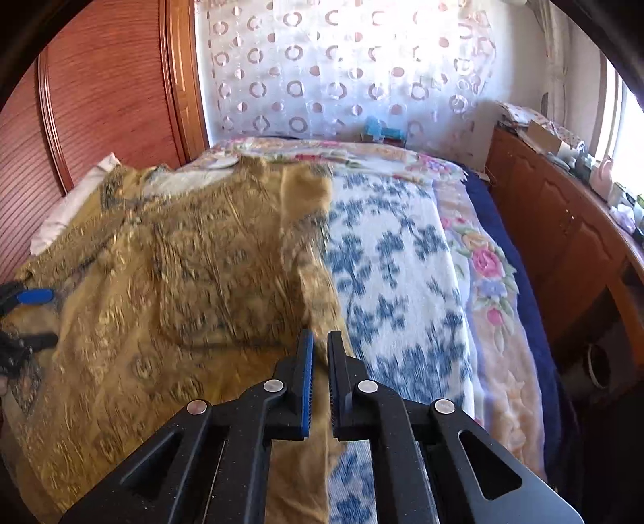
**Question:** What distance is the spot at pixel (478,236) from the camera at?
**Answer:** 65.4 centimetres.

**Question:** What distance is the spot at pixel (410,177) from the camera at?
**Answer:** 91.5 centimetres.

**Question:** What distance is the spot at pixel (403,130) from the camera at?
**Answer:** 154.7 centimetres.

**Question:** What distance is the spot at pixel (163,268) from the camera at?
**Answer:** 18.0 centimetres.

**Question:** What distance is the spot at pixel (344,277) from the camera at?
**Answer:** 18.7 centimetres.

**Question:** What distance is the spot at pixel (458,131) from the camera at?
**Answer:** 141.1 centimetres.

